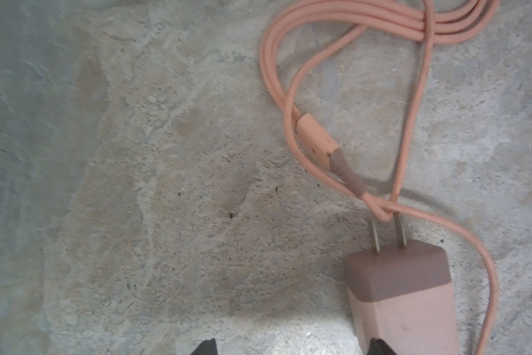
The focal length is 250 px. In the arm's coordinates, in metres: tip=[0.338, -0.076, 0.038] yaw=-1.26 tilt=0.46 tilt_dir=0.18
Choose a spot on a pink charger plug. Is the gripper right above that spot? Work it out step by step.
Pink charger plug: at (403, 304)
Where the gripper would land: (287, 315)
Error right in the image ≈ 0.048 m
Error up in the image ≈ 0.013 m
Image right, in the arm's axes = (cos(yaw), sin(yaw)) = (cos(-1.26), sin(-1.26)) = (0.306, -0.952)
Image up, in the arm's axes = (-sin(yaw), cos(yaw)) = (0.952, 0.306)
Move = error right * image right + error up * image up = 0.048 * (0.306, -0.952) + 0.013 * (0.952, 0.306) = (0.027, -0.042) m
New position = tip + move = (0.338, -0.076) + (0.027, -0.042) = (0.365, -0.118) m
Distance to move = sqrt(0.027^2 + (-0.042)^2) = 0.050 m
Lined up (within 0.02 m)? 0.050 >= 0.02, so no
